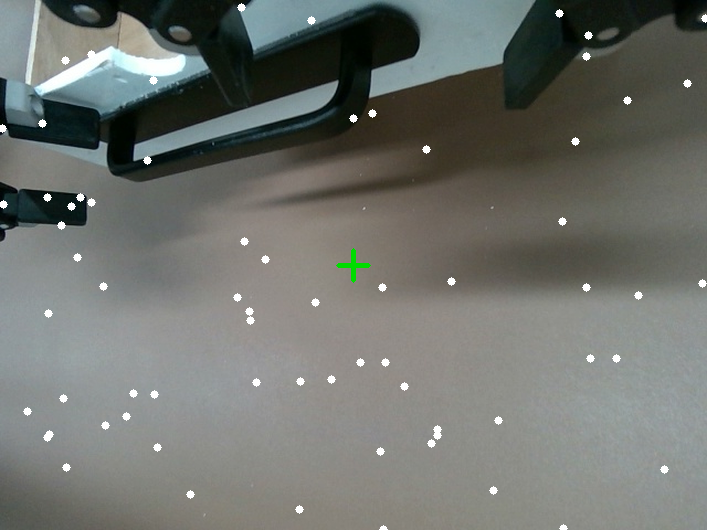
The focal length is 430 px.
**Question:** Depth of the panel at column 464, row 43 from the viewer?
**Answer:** Estimated at 174 millimeters.

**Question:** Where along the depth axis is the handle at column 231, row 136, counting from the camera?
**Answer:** Maybe 204 millimeters.

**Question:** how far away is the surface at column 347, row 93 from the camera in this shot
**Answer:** The surface at column 347, row 93 sits about 169 millimeters away.

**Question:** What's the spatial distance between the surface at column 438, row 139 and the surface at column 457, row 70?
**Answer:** Looks like 121 millimeters.

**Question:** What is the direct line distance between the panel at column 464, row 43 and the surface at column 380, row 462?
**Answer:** Approximately 255 millimeters.

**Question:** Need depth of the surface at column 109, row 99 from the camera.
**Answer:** Estimated at 234 millimeters.

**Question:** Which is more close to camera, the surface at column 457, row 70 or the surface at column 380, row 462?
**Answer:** I'd say the surface at column 457, row 70.

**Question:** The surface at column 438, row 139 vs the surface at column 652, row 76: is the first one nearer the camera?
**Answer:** No

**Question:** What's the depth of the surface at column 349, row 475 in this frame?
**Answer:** Its depth is about 300 millimeters.

